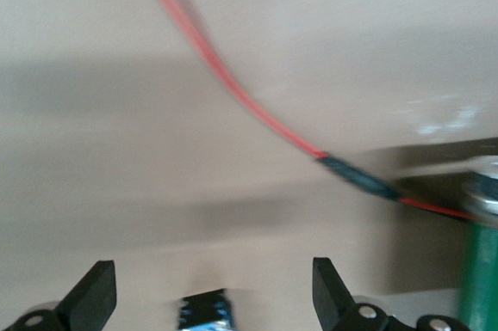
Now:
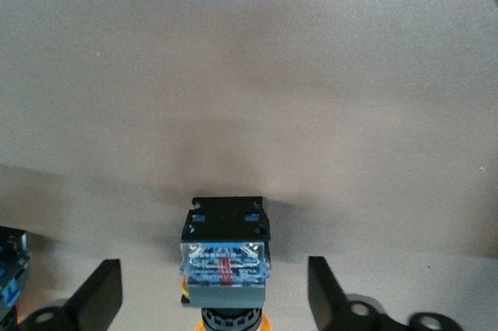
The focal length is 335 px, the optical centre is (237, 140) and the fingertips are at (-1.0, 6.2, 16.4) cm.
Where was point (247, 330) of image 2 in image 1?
out of view
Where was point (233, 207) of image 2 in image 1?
[207, 300]
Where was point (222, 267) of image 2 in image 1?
out of view
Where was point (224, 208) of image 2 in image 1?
[202, 302]
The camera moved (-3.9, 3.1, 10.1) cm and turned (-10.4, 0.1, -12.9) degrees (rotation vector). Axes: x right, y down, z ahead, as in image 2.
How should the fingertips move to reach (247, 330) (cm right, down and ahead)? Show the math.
Match in image 1: out of view, so can't triangulate
Estimated depth ≈ 15.2 cm
Right of the camera = (x − centre x) × depth / focal length = (247 − 237) × 15.2 / 335 = 0.5 cm
Down from the camera = (y − centre y) × depth / focal length = (330 − 140) × 15.2 / 335 = 8.6 cm
From the fingertips = (right, down, depth) − fingertips = (0.5, 8.6, 15.2) − (-1.0, 6.2, 16.4) = (1.5, 2.4, -1.2) cm
Between the fingers? no
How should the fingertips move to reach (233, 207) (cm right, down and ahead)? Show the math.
Match in image 1: (207, 300)
Lens distortion: small
Without the rotation = (207, 300) rotated by (10.4, -0.1, 12.9) degrees = (182, 221)
Parallax in x = 182 − 233 = -51 px
Pixels from centre = 182 − 237 = -55 px
Depth = (focal length × move right − pixels from centre × move ahead) / parallax = (335 × (-3.9) − (-55) × 10.1) / (-51) = (-1306.5 − (-555.5)) / (-51) = -751 / (-51) = 14.7 cm
Right of the camera = (x − centre x) × depth / focal length = (233 − 237) × 14.7 / 335 = -0.2 cm
Down from the camera = (y − centre y) × depth / focal length = (207 − 140) × 14.7 / 335 = 2.9 cm
From the fingertips = (right, down, depth) − fingertips = (-0.2, 2.9, 14.7) − (-1.0, 6.2, 16.4) = (0.8, -3.3, -1.7) cm
Between the fingers? no
